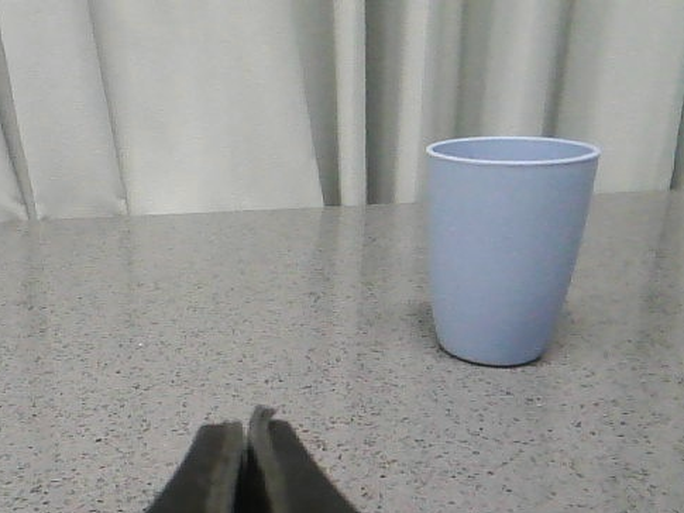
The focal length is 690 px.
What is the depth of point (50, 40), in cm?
60.7
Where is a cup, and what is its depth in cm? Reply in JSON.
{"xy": [507, 196], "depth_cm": 30.6}
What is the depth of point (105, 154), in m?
0.66
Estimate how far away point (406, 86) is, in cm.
67.4
